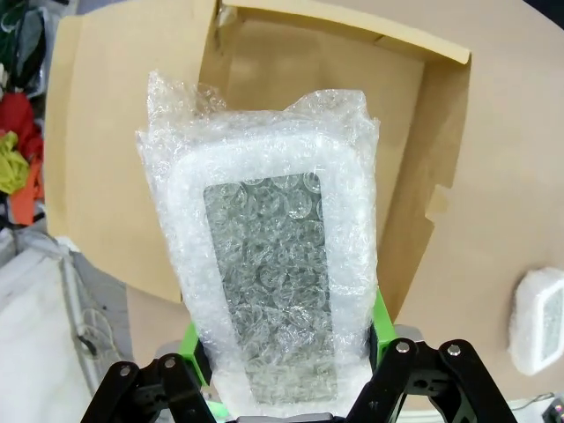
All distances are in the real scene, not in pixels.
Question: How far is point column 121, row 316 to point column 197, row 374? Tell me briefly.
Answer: Around 1555 millimeters.

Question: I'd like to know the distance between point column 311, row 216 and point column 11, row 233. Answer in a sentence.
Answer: They're about 1906 millimeters apart.

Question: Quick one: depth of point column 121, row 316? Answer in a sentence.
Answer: That's 1385 millimeters.

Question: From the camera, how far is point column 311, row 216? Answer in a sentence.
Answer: I'd estimate 100 millimeters.

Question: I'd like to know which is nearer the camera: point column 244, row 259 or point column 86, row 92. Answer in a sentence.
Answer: I'd say point column 244, row 259.

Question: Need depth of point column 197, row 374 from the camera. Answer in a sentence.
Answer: That's 108 millimeters.

